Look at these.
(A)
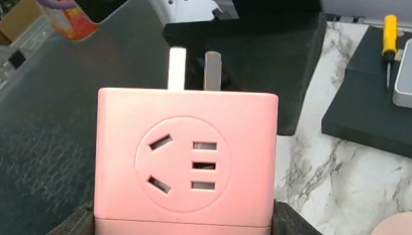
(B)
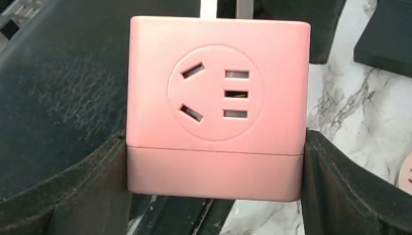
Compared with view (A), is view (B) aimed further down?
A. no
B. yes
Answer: B. yes
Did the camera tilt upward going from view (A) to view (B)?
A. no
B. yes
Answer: A. no
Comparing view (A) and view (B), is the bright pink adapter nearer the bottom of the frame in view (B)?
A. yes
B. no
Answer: B. no
